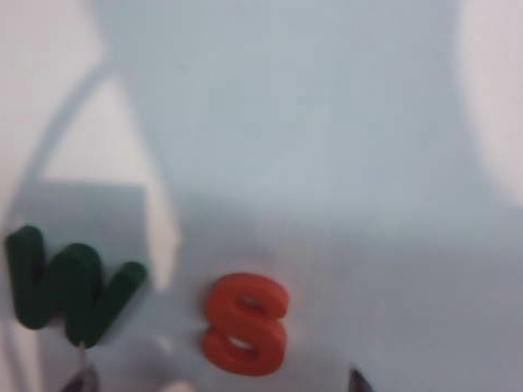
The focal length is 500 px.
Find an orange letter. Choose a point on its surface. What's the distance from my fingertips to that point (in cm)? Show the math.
Where the fingertips would meet: pixel (220, 378), depth ≈ 9.6 cm
Orange letter: pixel (245, 306), depth ≈ 11.9 cm
Ahead = object depth - fingertip depth = 11.9 - 9.6 = 2.3 cm
Right of the fingertips ≈ 0.4 cm
Down from the fingertips ≈ -0.8 cm
Distance = √(ahead² + right² + down²) = √(2.3² + 0.4² + (-0.8)²) = 2.5 cm
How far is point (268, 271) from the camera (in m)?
0.119
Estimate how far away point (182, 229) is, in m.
0.119
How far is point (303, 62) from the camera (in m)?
0.107
